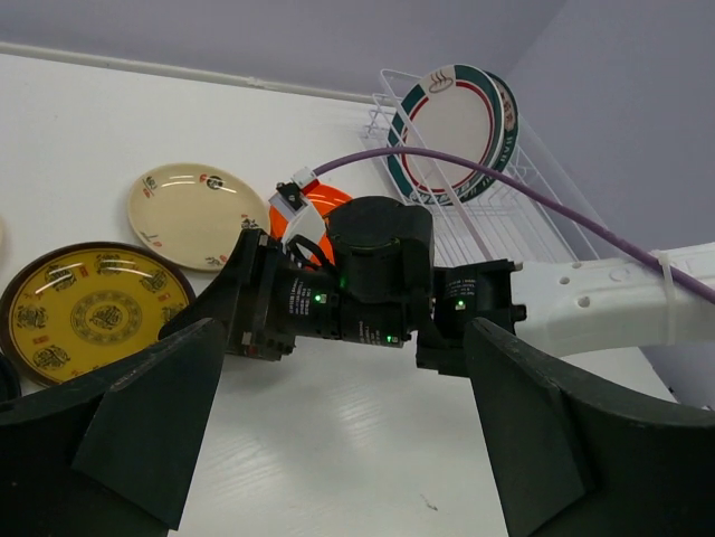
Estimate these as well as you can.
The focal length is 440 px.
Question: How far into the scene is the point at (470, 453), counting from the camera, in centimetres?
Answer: Approximately 47.4 cm.

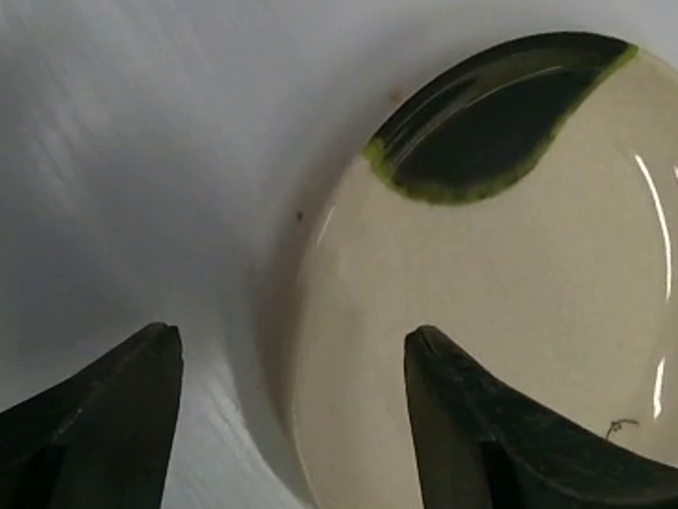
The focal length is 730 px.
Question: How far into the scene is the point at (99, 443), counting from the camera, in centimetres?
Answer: Approximately 10.2 cm.

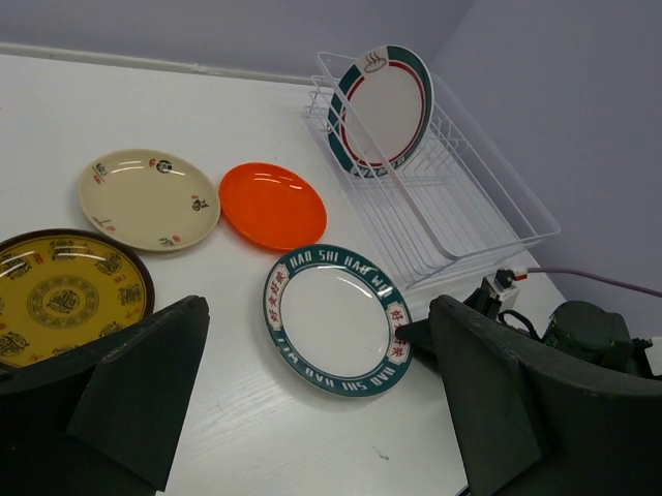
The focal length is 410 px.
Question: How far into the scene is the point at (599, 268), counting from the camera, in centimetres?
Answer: Approximately 76.0 cm.

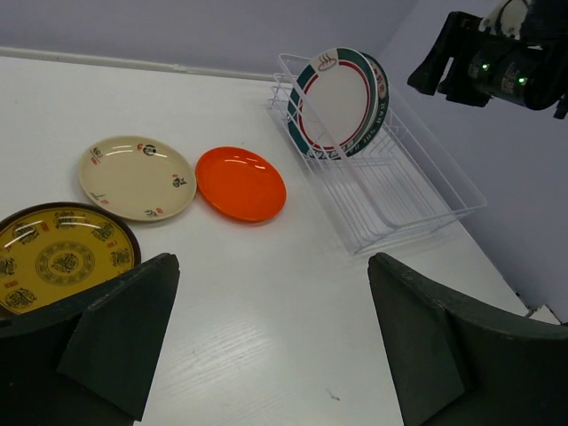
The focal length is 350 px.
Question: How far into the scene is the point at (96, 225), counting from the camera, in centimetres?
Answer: Approximately 41.4 cm.

